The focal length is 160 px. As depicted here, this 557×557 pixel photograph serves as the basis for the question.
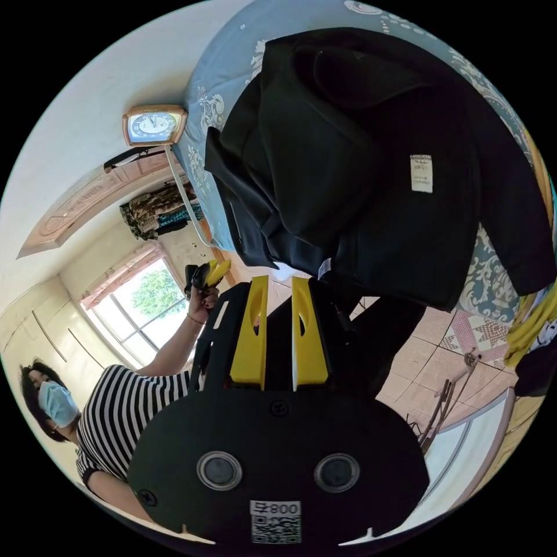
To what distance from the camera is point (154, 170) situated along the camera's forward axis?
1.01 meters

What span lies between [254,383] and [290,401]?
19 millimetres

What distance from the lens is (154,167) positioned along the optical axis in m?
0.98

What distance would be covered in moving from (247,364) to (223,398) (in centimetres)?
1.9

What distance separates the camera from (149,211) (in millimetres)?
1221

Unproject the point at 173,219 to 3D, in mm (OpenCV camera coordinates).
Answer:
(-1241, -723, 1531)

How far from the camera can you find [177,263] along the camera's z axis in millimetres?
2044

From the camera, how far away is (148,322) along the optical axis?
2.05 metres

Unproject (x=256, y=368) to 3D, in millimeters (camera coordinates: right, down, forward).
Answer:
(-11, 36, 62)

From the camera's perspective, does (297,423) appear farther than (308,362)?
No

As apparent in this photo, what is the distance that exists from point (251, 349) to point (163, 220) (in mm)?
2020

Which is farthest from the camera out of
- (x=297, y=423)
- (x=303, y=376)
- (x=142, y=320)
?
(x=142, y=320)

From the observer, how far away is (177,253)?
2007 mm

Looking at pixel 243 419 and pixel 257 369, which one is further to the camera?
pixel 257 369

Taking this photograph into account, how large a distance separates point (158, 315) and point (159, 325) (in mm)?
183

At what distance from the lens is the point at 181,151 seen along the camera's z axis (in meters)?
0.60

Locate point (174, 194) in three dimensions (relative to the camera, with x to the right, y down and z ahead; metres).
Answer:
(-1.095, -0.891, 1.299)

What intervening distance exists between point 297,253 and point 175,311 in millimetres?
2717

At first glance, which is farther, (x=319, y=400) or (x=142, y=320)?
(x=142, y=320)

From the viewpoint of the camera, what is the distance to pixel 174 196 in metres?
1.31

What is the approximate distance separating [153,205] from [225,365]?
74.37 inches

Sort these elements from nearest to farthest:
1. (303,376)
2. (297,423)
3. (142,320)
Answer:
(297,423), (303,376), (142,320)

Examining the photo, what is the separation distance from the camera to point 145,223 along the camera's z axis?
126.1cm
